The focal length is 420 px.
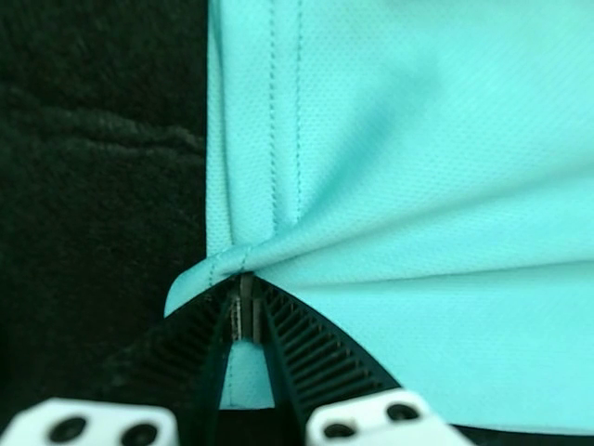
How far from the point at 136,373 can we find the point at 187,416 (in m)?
0.015

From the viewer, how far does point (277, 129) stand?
0.414ft

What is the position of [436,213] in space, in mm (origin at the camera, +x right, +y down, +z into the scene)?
(47, -1, 133)

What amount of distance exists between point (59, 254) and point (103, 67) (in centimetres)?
6.1

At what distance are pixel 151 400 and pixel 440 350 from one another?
0.341ft

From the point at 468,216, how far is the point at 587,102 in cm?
4.8

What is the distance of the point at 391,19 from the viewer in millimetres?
123

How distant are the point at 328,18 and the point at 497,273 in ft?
0.327

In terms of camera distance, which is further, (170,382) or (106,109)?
(106,109)

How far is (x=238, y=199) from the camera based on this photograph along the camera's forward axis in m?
0.128

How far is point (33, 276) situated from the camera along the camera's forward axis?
0.462 feet

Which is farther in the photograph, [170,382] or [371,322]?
[371,322]

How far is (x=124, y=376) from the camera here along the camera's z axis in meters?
0.082

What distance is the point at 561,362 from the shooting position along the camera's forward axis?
0.150m

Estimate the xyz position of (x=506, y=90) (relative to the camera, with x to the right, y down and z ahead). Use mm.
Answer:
(66, -38, 127)

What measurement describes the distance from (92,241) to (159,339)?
60 mm

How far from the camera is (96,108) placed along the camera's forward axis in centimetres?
13.0

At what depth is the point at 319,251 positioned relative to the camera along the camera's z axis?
0.438 ft

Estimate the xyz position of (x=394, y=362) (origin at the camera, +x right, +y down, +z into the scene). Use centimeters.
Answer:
(3.7, 5.0, 14.4)

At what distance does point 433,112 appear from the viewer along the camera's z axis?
0.413ft
